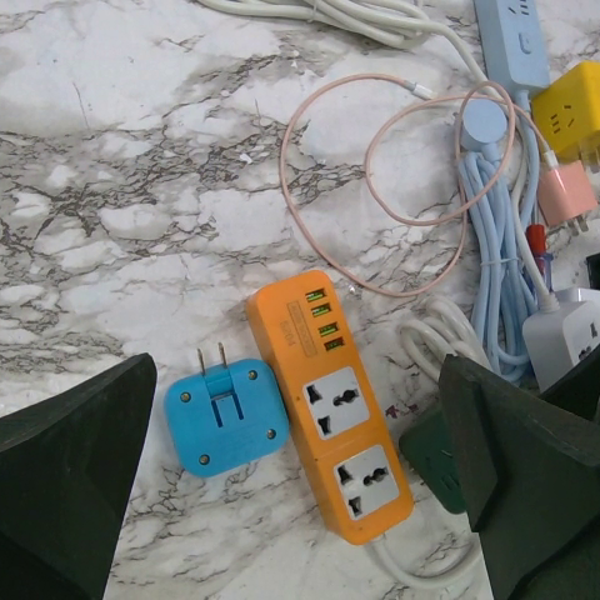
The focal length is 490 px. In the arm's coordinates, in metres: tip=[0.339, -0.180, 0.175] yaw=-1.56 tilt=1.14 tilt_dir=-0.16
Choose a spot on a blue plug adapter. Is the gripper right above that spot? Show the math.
Blue plug adapter: at (225, 411)
Going straight down, the gripper lands at: (222, 394)
Error right in the picture ≈ 0.002 m
Error up in the picture ≈ -0.010 m
Picture right, in the arm's axes = (cos(yaw), sin(yaw)) = (cos(-1.56), sin(-1.56)) = (0.011, -1.000)
Picture up, in the arm's axes = (-sin(yaw), cos(yaw)) = (1.000, 0.011)
Move = error right × picture right + error up × picture up = 0.002 × (0.011, -1.000) + (-0.010) × (1.000, 0.011) = (-0.010, -0.002) m
Goal = tip + move = (0.339, -0.180) + (-0.010, -0.002) = (0.329, -0.182) m
Length of the move = √((-0.010)² + (-0.002)²) = 0.010 m
Lined up (within 0.02 m)? 0.010 < 0.02, so yes
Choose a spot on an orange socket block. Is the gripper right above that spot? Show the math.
Orange socket block: at (303, 336)
Going straight down, the gripper lands at: (222, 394)
Error right in the picture ≈ 0.042 m
Error up in the picture ≈ 0.033 m
Picture right, in the arm's axes = (cos(yaw), sin(yaw)) = (cos(-1.56), sin(-1.56)) = (0.011, -1.000)
Picture up, in the arm's axes = (-sin(yaw), cos(yaw)) = (1.000, 0.011)
Move = error right × picture right + error up × picture up = 0.042 × (0.011, -1.000) + 0.033 × (1.000, 0.011) = (0.033, -0.042) m
Goal = tip + move = (0.339, -0.180) + (0.033, -0.042) = (0.372, -0.222) m
Length of the move = √(0.033² + (-0.042)²) = 0.053 m
Lined up (within 0.02 m)? 0.053 ≥ 0.02, so no
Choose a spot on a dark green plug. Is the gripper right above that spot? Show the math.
Dark green plug: at (425, 444)
Going straight down, the gripper lands at: (222, 394)
Error right in the picture ≈ 0.118 m
Error up in the picture ≈ -0.028 m
Picture right, in the arm's axes = (cos(yaw), sin(yaw)) = (cos(-1.56), sin(-1.56)) = (0.011, -1.000)
Picture up, in the arm's axes = (-sin(yaw), cos(yaw)) = (1.000, 0.011)
Move = error right × picture right + error up × picture up = 0.118 × (0.011, -1.000) + (-0.028) × (1.000, 0.011) = (-0.027, -0.118) m
Goal = tip + move = (0.339, -0.180) + (-0.027, -0.118) = (0.312, -0.298) m
Length of the move = √((-0.027)² + (-0.118)²) = 0.121 m
Lined up (within 0.02 m)? 0.121 ≥ 0.02, so no
